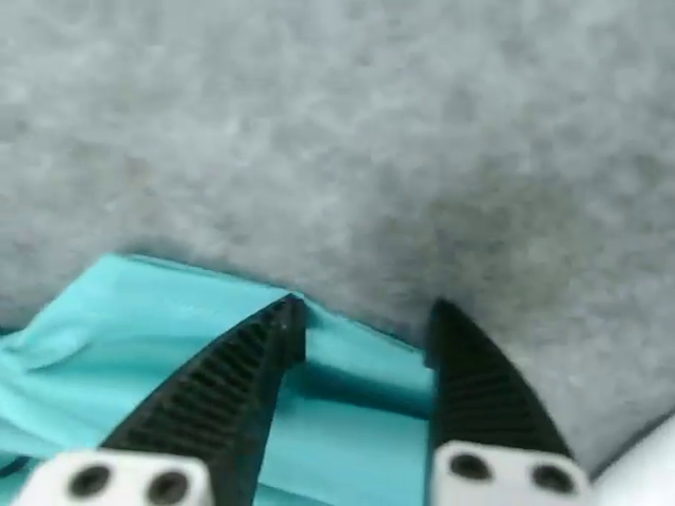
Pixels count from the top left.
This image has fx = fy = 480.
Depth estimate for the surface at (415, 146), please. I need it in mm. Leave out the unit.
97
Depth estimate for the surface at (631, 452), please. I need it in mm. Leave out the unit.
144
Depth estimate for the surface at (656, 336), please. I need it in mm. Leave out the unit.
120
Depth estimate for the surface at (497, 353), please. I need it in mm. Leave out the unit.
102
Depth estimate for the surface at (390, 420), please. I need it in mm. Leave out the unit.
130
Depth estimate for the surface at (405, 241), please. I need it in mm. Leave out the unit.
110
